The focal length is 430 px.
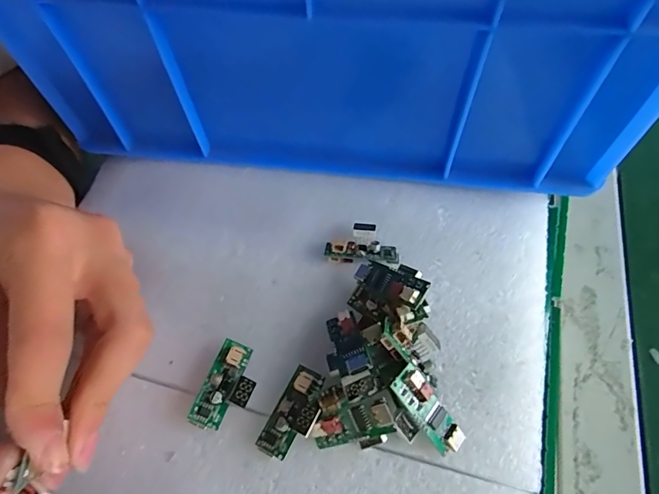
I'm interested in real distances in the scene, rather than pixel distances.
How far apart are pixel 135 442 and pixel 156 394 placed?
21 mm

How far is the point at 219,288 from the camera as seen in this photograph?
22.2 centimetres

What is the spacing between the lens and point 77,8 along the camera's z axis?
0.636ft

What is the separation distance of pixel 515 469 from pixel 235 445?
0.117 metres

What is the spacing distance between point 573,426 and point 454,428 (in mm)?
80

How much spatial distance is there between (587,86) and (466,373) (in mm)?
141

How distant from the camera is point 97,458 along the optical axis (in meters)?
0.180

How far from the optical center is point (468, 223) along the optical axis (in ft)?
0.783

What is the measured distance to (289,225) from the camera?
0.789 feet

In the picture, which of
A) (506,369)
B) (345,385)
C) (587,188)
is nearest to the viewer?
(345,385)

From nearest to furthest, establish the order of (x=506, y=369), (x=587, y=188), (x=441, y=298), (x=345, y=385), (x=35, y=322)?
1. (x=35, y=322)
2. (x=345, y=385)
3. (x=506, y=369)
4. (x=441, y=298)
5. (x=587, y=188)

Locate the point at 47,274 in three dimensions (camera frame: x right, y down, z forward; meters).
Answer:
(-0.102, 0.010, 0.155)

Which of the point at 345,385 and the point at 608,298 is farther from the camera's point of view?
the point at 608,298

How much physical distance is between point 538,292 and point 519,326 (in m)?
0.024

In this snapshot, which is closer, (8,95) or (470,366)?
(470,366)

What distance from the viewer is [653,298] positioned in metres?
0.258

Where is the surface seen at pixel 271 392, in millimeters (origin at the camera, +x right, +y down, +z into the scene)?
(-27, 67, 196)

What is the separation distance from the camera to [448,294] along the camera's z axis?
0.219m

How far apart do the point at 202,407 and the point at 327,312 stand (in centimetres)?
7.2

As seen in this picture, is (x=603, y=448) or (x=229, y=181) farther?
(x=229, y=181)

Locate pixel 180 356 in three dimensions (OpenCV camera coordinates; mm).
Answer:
(-71, 53, 205)

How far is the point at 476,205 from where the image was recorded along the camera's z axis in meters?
0.246

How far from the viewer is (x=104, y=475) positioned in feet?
0.582
